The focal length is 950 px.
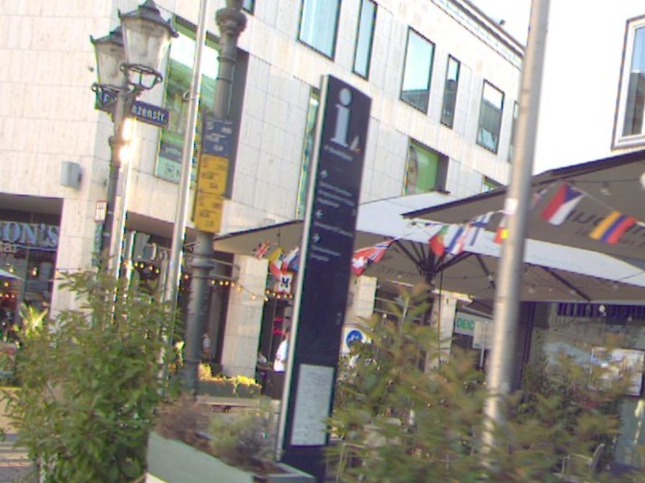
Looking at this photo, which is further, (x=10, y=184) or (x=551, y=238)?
(x=10, y=184)

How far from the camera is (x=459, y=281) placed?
12.8m

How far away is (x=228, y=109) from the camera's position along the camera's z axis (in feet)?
18.5

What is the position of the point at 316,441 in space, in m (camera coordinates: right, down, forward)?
(-0.03, 1.03, 5.16)

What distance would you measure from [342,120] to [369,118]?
0.23m

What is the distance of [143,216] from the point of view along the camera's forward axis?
84.9 feet

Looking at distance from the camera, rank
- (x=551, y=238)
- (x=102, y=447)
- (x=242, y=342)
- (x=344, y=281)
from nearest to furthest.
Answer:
(x=102, y=447)
(x=344, y=281)
(x=551, y=238)
(x=242, y=342)

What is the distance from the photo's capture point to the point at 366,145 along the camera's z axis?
5343 millimetres

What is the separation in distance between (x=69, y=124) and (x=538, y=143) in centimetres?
2156

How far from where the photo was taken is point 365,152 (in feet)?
17.8

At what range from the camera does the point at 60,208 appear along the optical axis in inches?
1067

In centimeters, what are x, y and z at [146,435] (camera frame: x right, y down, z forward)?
(-89, 98, 514)

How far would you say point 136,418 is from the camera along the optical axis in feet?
16.9

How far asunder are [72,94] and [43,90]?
2.84 ft

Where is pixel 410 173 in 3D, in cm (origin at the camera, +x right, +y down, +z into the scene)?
(597, -432, 6402)

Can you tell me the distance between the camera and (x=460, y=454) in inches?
124

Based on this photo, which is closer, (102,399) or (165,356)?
(102,399)

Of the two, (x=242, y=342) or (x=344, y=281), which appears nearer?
(x=344, y=281)

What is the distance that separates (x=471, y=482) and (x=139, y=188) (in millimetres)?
22750

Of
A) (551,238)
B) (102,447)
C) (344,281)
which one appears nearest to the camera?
(102,447)

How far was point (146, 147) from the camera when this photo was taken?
83.8 ft

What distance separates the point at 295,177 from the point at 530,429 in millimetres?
26539

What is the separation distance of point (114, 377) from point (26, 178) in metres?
20.9
